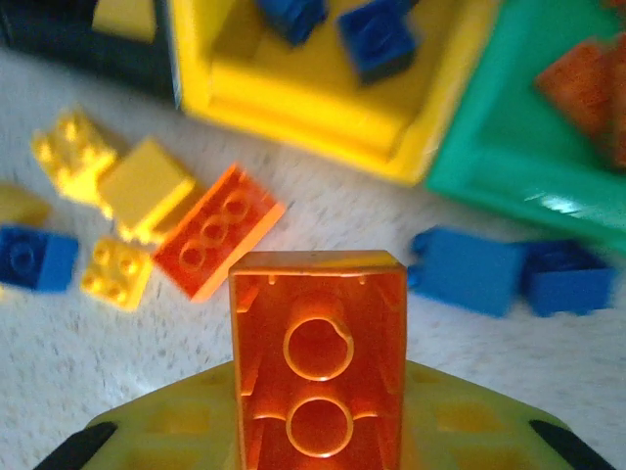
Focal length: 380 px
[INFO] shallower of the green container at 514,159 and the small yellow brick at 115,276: green container
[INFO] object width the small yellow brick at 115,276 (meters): 0.032
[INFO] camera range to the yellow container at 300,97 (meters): 0.166
